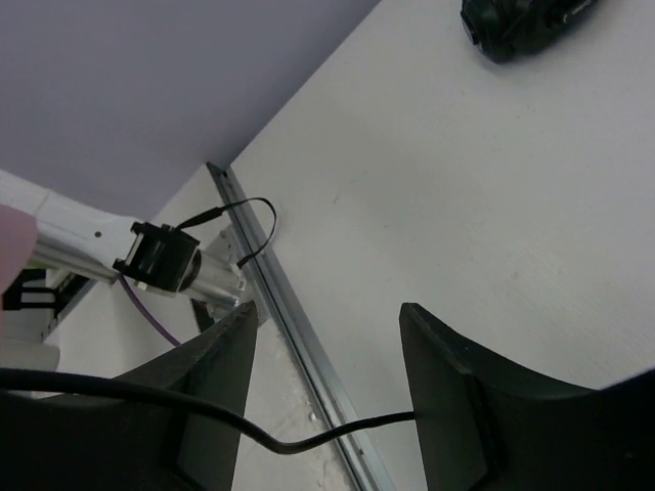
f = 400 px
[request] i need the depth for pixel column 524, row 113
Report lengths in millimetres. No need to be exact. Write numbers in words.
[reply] four hundred thirty-one millimetres
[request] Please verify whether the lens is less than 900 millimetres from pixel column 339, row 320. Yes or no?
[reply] yes
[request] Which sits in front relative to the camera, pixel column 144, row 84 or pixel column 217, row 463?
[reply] pixel column 217, row 463
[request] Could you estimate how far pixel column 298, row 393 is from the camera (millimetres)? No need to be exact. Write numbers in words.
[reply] four hundred fifty-three millimetres
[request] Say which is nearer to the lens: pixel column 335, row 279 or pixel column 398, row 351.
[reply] pixel column 398, row 351
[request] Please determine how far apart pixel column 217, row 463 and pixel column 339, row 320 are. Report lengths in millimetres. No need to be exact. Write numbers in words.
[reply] three hundred seventy millimetres
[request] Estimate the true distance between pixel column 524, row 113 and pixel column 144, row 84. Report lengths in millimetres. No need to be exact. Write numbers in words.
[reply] five hundred fifty-eight millimetres
